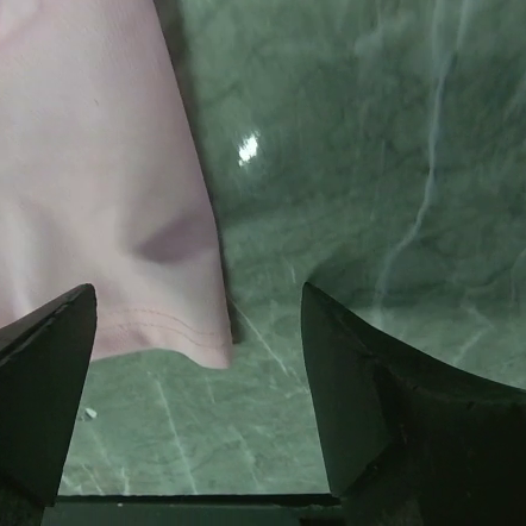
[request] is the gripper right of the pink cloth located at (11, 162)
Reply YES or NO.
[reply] YES
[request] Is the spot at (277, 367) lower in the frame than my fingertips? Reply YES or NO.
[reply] YES
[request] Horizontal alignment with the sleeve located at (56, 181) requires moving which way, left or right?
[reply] Left
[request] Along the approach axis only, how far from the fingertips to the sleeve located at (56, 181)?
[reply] About 0.032 metres
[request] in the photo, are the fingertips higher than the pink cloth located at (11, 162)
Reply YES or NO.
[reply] NO
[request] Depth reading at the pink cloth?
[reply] About 0.156 metres
